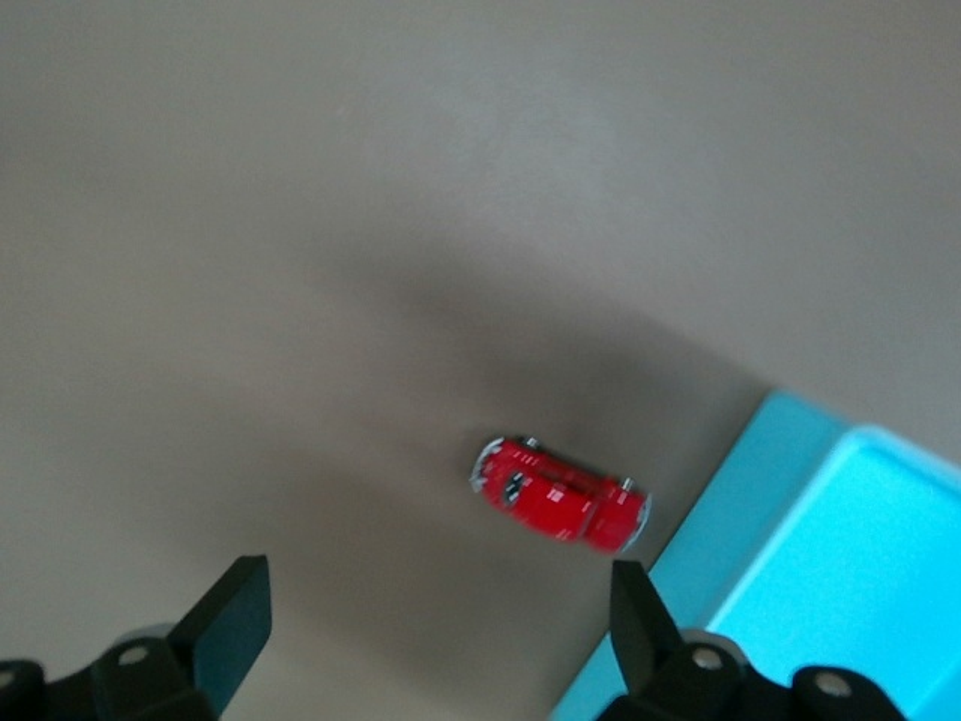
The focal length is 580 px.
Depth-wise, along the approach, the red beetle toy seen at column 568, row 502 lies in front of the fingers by 7.2 in.
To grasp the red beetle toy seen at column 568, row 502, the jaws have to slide right.
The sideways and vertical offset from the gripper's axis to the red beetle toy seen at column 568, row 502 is 2.5 in to the right and 1.8 in down.
